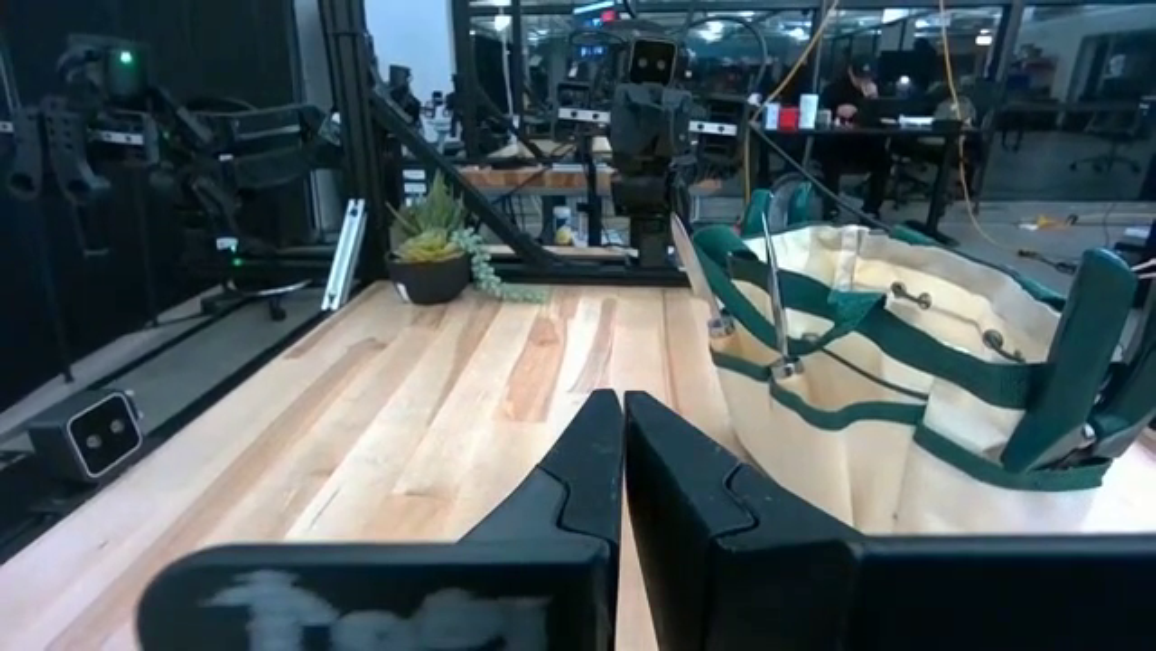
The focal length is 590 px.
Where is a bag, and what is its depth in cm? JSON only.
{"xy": [922, 431], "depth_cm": 25.1}
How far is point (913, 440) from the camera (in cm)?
25.5
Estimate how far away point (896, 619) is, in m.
0.037
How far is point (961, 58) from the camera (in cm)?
411.4
